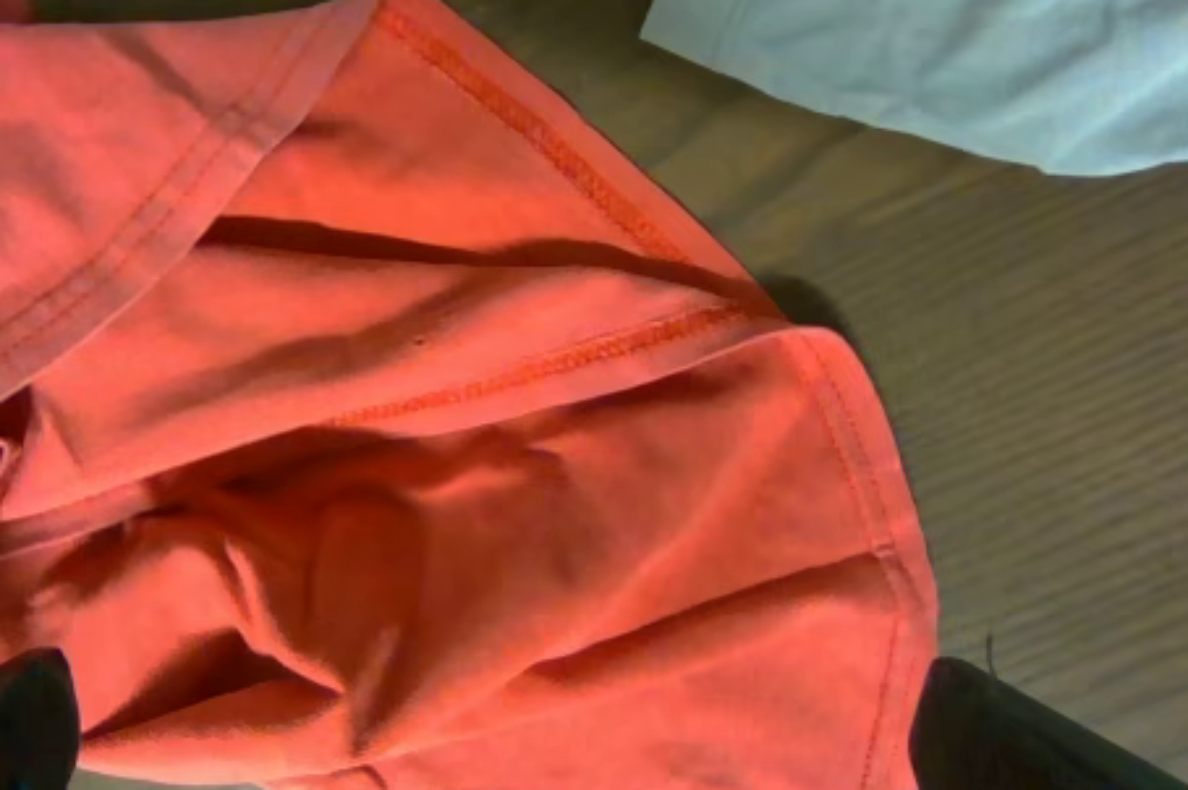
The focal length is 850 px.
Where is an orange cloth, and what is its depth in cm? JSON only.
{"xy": [226, 372], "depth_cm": 20.2}
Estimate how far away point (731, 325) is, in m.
0.212
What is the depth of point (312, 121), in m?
0.219
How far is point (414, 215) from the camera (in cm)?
22.1
